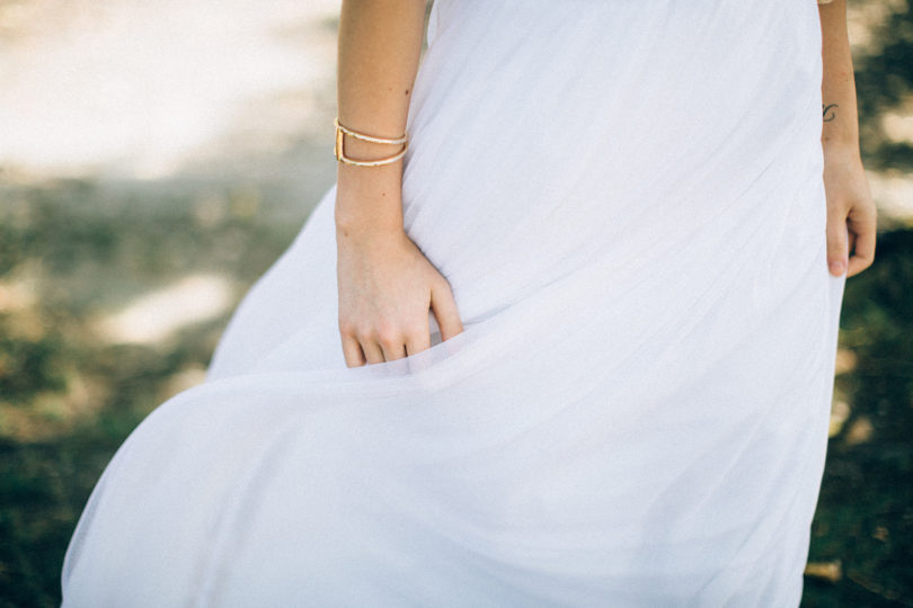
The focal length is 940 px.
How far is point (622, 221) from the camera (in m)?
0.788
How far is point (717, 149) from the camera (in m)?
0.783
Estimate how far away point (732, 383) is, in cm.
80.3
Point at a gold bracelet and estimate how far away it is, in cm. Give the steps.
Pixel: (368, 139)
Endpoints: (336, 142), (407, 149)
Span in pixels = sqrt((407 - 336)^2 + (149 - 142)^2) = 71 px
Real span: about 5.9 cm
Depth = focal length * real span / span in pixels = 940 * 5.9 / 71 = 78.1 cm
